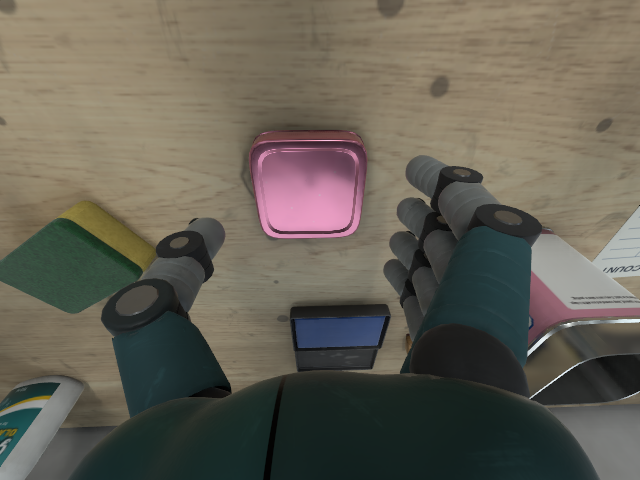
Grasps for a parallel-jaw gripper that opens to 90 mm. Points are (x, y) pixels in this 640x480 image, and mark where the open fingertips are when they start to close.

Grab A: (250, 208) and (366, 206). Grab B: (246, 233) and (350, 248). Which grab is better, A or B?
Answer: A

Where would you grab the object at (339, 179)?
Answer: [[246, 188], [369, 185]]

